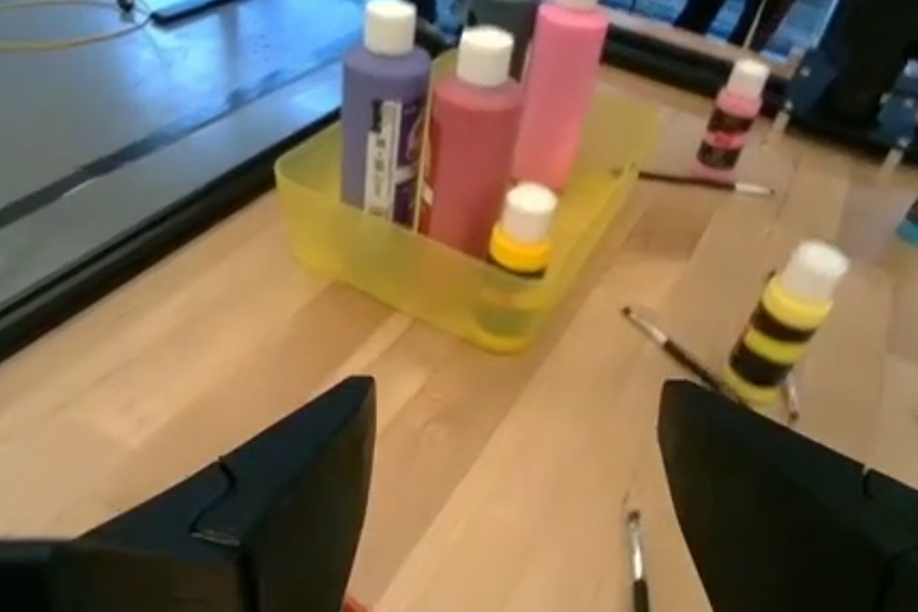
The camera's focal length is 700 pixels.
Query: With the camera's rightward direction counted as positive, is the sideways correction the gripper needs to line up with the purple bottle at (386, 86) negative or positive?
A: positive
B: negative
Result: B
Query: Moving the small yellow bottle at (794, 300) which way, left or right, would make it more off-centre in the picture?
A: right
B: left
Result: A
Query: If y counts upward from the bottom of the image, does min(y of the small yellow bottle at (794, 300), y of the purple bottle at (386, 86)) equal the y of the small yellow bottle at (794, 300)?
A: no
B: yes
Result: B
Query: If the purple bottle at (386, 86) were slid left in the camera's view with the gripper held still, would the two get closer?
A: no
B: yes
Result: A
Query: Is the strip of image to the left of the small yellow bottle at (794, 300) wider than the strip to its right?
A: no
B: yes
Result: B
